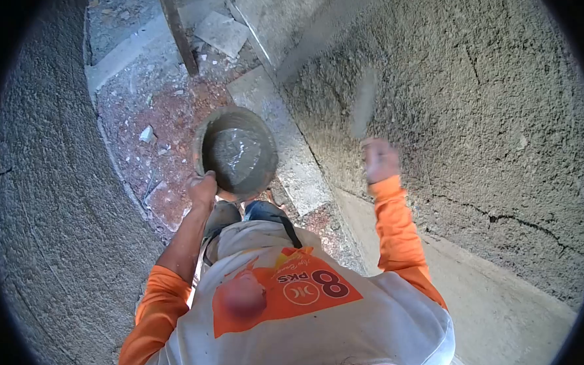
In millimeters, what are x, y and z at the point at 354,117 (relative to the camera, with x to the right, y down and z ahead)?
(203, -213, 614)

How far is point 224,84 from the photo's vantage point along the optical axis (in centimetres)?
105.3

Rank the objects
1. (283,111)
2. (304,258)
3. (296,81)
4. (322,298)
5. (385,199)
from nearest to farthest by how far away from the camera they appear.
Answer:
(322,298) < (304,258) < (385,199) < (296,81) < (283,111)

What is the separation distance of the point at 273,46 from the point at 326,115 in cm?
46.9

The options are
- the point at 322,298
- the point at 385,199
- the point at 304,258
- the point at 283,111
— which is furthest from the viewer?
the point at 283,111

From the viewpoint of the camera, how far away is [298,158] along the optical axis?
1226 millimetres

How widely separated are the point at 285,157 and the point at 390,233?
3.021ft

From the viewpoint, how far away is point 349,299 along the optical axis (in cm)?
21.0

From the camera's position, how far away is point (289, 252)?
33.5 cm

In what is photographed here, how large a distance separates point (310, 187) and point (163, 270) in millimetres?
1056

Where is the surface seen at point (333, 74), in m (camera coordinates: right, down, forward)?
(0.131, -0.348, 0.575)

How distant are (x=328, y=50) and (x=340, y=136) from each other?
0.354 meters

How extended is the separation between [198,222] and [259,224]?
0.214 meters

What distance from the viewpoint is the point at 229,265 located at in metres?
0.318

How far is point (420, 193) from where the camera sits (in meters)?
0.502

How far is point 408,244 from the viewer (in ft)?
1.117

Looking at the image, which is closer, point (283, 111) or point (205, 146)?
point (205, 146)

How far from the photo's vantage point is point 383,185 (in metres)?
0.359

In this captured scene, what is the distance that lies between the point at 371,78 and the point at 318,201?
3.107 ft

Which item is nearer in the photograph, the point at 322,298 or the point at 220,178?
the point at 322,298

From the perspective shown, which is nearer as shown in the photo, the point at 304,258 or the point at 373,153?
the point at 304,258

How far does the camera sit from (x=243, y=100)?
1.085 meters

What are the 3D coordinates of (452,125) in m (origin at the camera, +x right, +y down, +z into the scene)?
(0.321, -0.118, 0.300)
